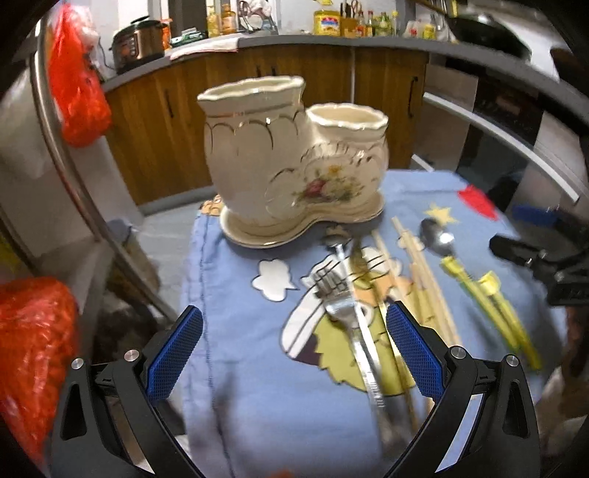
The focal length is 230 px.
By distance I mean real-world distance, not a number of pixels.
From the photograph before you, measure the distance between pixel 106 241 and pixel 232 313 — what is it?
34.2cm

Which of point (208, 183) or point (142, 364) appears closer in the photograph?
point (142, 364)

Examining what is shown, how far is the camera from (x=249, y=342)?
0.530 feet

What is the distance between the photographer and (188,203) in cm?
113.7

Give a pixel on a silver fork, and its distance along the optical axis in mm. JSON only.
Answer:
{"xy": [342, 305], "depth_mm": 182}

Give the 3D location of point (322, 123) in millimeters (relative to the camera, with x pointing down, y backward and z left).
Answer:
(-97, -166, -22)

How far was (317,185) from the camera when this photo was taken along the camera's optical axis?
0.190 meters

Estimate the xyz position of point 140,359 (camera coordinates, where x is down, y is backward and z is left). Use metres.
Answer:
(0.043, -0.061, 0.057)

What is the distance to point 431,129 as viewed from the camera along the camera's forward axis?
52.8 cm

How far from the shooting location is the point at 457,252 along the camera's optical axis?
0.213 meters

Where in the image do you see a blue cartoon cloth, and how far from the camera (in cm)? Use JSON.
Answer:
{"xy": [250, 368], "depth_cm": 14.7}

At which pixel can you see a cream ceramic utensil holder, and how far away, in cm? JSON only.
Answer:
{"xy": [291, 162], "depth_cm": 15.8}

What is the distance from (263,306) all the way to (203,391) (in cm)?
8.8

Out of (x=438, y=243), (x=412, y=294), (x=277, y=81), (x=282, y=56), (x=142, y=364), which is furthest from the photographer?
(x=282, y=56)

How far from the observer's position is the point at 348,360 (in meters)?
0.150

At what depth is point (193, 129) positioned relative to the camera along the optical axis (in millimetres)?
850

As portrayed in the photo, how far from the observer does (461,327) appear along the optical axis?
15.4cm

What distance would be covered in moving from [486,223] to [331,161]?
0.857 ft

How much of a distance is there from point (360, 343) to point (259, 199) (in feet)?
0.451

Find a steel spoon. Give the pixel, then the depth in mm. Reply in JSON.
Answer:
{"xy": [438, 235], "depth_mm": 219}

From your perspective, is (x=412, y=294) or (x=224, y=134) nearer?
(x=224, y=134)
